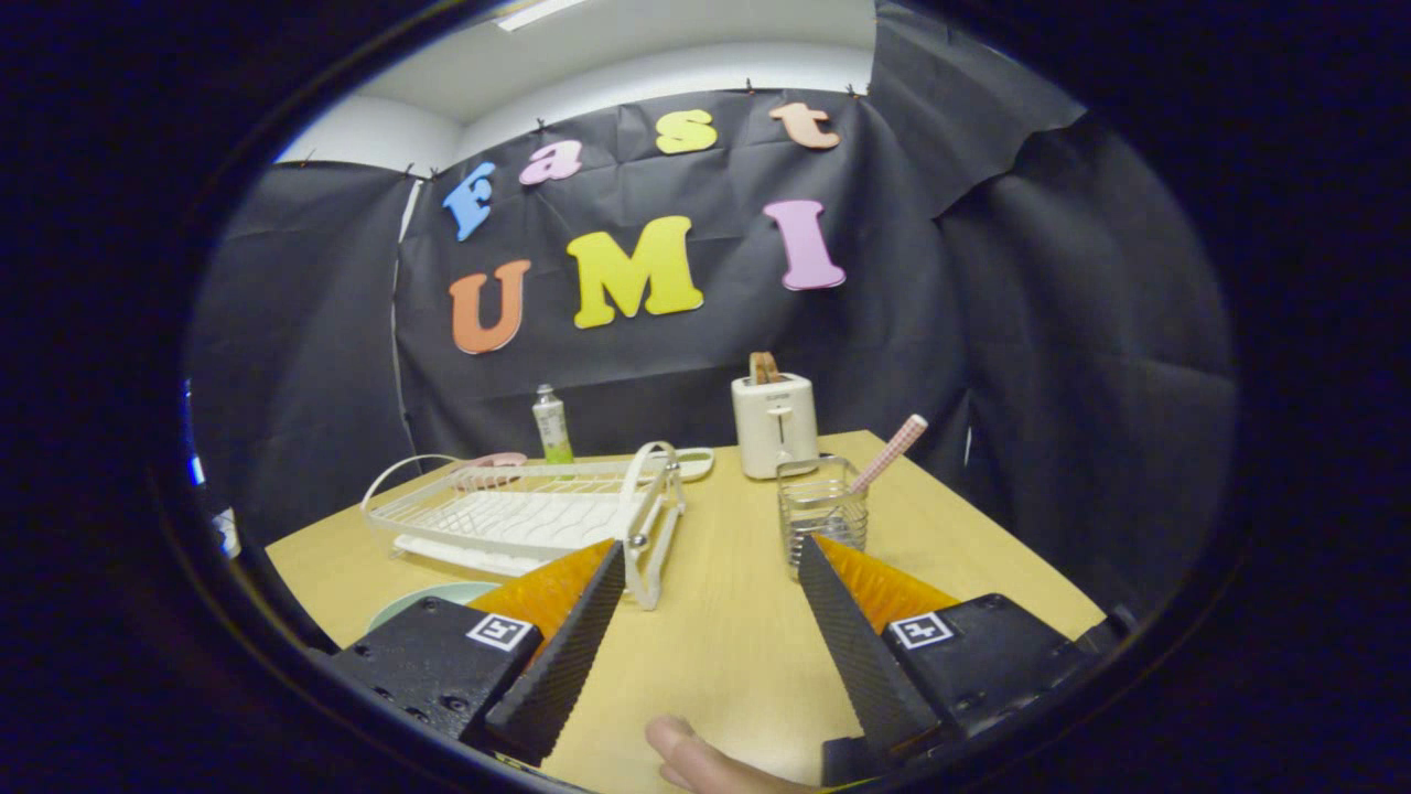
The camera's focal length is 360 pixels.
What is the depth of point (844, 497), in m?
0.249
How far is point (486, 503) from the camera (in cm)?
48.5
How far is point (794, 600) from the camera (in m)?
0.258
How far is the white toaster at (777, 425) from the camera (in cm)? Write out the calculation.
Real size ≈ 12.0 cm
Opposite edges: (736, 430), (814, 421)
Size in pixels = √((814 - 736)² + (430 - 421)²) = 79 px
Depth = focal length × real size / size in pixels = 360 × 12.0 / 79 = 54.7 cm
